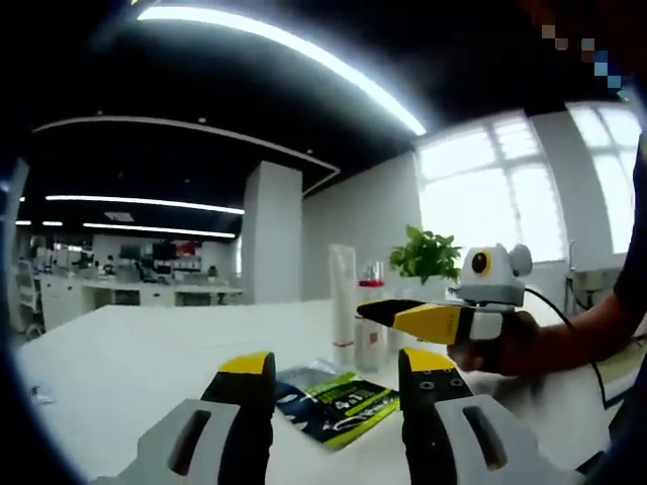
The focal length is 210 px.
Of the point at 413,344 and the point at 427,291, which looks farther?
the point at 427,291

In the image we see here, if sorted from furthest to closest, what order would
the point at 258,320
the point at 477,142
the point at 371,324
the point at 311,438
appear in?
the point at 477,142
the point at 258,320
the point at 371,324
the point at 311,438

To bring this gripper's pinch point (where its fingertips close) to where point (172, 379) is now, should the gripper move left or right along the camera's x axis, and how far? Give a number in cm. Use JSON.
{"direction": "left", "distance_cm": 21.1}

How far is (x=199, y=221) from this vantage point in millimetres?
4584

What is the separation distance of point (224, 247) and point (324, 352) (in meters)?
5.136

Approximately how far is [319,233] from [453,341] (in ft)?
12.607

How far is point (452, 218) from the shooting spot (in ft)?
7.260

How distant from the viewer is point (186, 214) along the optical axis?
14.181 feet

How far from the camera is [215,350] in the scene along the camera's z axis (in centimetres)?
33.4

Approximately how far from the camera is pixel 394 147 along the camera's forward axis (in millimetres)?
2823

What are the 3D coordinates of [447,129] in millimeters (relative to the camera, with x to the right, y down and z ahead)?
(1510, -1662, 2201)

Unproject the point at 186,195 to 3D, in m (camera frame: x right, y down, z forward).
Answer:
(-3.024, -1.223, 3.534)

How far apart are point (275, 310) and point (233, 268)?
4.527 metres

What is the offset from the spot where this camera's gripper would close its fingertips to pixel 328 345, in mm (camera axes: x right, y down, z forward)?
(-9, 134, 289)

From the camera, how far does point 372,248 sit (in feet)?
10.000

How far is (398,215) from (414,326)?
279.0cm

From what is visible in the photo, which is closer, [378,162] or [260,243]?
[260,243]

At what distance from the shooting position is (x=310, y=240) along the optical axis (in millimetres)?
4133

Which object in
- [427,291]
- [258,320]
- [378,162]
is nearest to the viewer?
[258,320]

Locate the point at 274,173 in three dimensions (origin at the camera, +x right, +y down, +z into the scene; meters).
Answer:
(-0.866, -1.196, 2.903)

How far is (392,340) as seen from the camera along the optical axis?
348mm

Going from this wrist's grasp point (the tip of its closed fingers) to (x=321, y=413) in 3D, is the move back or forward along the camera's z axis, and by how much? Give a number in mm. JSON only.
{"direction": "forward", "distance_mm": 44}

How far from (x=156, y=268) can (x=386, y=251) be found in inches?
190.20

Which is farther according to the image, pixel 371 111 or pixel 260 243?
pixel 260 243

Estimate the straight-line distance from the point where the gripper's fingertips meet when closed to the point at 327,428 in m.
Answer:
0.106

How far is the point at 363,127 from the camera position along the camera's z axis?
96.02 inches

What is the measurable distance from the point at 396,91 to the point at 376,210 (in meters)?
1.704
